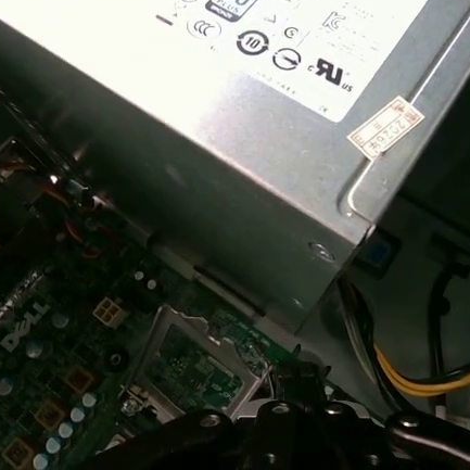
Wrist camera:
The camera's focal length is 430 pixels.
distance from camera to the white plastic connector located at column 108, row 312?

0.197 m

